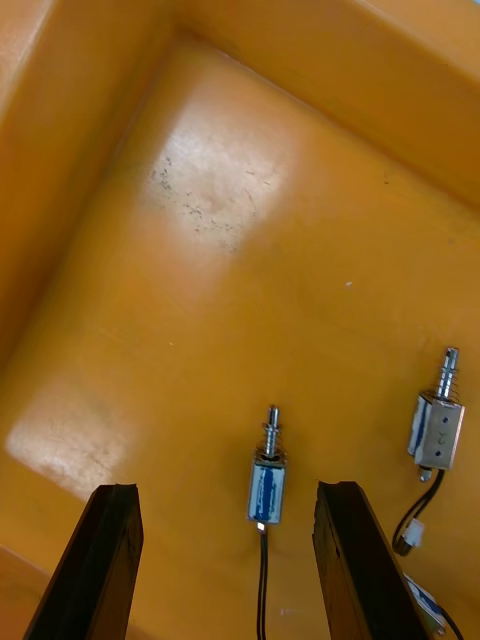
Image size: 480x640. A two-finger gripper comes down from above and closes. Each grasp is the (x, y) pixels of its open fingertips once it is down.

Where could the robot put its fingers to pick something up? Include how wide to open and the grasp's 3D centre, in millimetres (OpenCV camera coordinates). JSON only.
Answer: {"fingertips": [[230, 457], [308, 468]], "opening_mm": 37, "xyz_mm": [18, 73, 187]}

